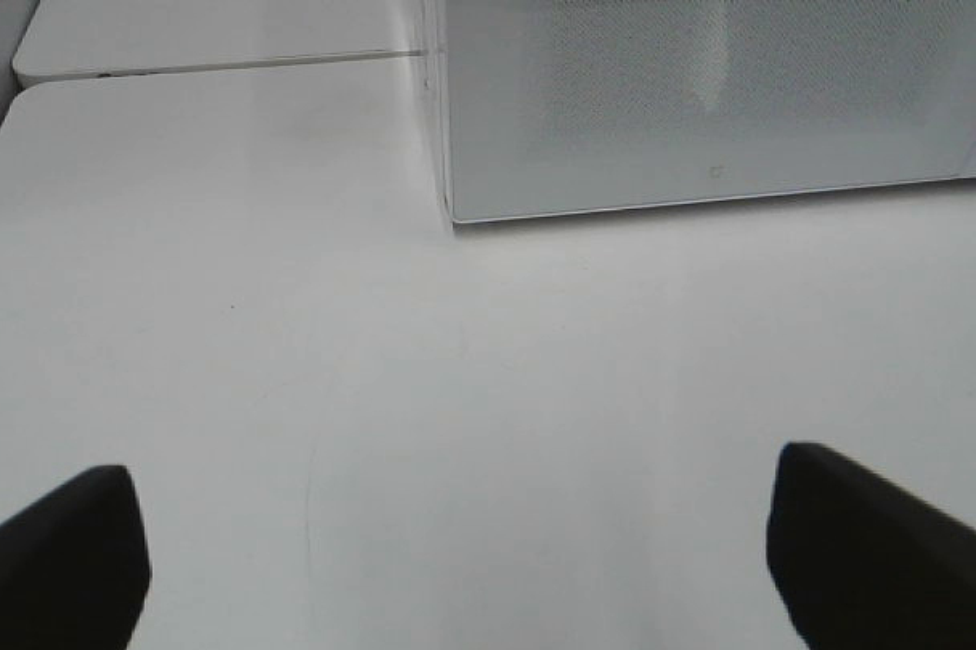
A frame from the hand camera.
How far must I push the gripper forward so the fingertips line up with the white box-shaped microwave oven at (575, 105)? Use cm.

39.3 cm forward.

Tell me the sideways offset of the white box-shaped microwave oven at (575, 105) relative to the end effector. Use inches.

Maybe 3.0 in to the right.

